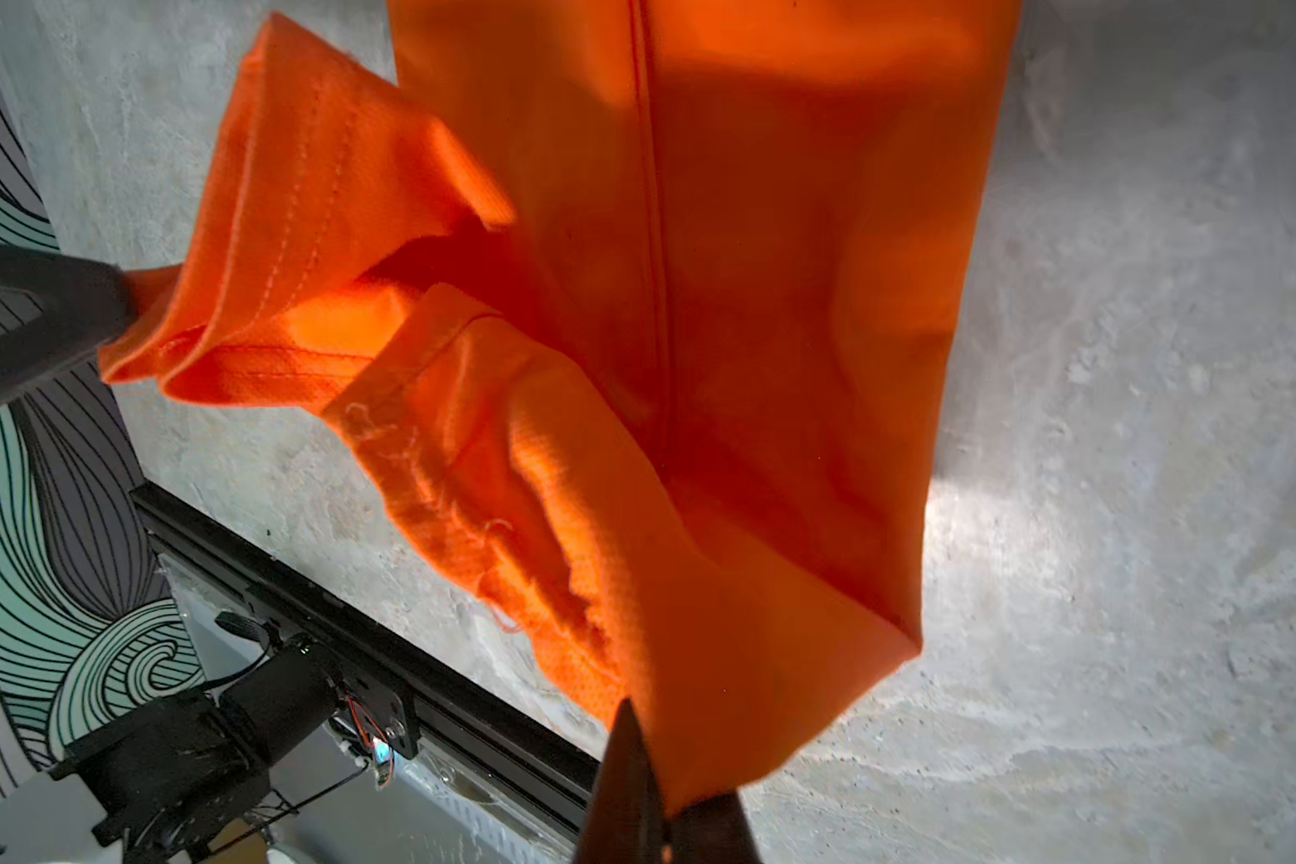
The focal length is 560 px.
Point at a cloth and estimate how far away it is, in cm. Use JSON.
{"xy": [594, 266], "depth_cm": 16.8}
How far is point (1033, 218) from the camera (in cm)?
13.9
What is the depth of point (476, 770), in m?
0.39
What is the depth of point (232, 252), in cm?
11.9
